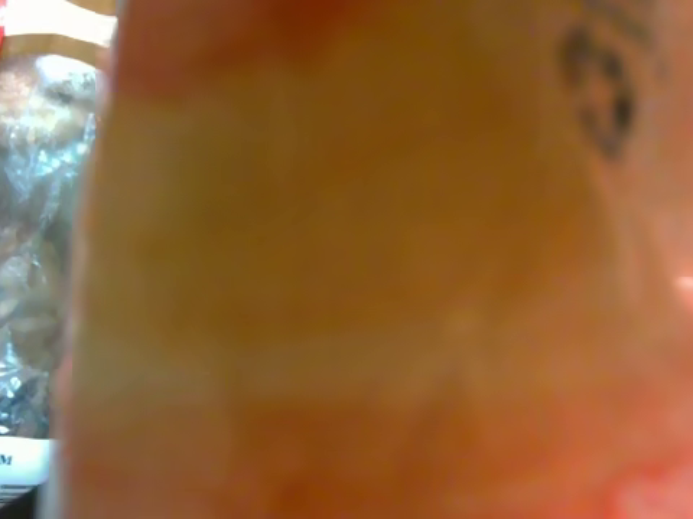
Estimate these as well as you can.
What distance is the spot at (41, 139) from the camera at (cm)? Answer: 11
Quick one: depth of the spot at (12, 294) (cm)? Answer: 11
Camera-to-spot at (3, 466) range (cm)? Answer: 11
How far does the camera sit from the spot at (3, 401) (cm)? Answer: 11
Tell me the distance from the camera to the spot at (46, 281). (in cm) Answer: 11
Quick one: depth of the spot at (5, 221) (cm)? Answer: 11
